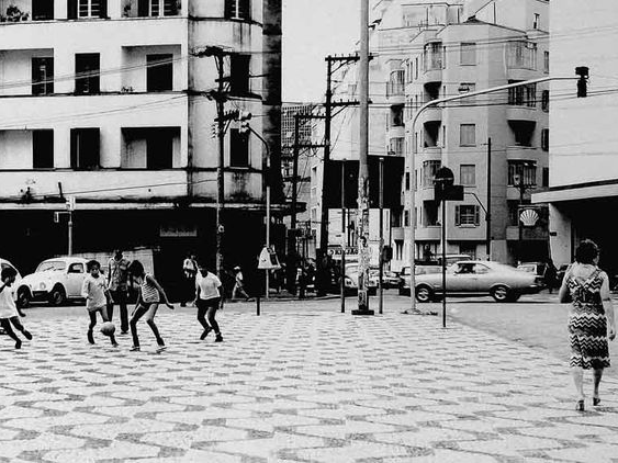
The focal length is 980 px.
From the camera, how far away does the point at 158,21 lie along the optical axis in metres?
40.7

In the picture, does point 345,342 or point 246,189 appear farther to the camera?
point 246,189

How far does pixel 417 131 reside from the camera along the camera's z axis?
7139 cm

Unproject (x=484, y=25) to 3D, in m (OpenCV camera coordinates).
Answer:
(11.70, -13.71, 65.11)

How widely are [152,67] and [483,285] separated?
1671 cm

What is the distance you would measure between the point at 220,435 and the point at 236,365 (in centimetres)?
562

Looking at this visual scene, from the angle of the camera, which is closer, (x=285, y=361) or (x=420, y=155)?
(x=285, y=361)

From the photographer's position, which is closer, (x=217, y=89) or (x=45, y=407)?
(x=45, y=407)

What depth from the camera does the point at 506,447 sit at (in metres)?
8.19

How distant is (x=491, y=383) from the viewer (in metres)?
12.4

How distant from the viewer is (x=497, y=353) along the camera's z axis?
1636 centimetres

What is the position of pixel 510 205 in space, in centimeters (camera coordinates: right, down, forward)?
(1389, -177, 6725)

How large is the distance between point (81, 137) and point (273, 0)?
41.1 feet

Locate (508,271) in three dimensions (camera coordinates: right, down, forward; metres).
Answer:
(7.30, 1.47, 35.75)

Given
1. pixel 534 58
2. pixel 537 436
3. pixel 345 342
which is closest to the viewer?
pixel 537 436

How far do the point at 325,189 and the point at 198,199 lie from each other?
11.3 metres

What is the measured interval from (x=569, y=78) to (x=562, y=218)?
27.7 metres

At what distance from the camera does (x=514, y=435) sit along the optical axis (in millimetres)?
8743

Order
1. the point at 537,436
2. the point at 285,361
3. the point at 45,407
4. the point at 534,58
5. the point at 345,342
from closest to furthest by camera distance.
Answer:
the point at 537,436, the point at 45,407, the point at 285,361, the point at 345,342, the point at 534,58

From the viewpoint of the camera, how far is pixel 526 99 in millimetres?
66574

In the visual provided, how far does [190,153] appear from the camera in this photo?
1583 inches

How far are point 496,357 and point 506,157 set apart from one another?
171 feet

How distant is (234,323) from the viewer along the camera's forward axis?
23984 millimetres
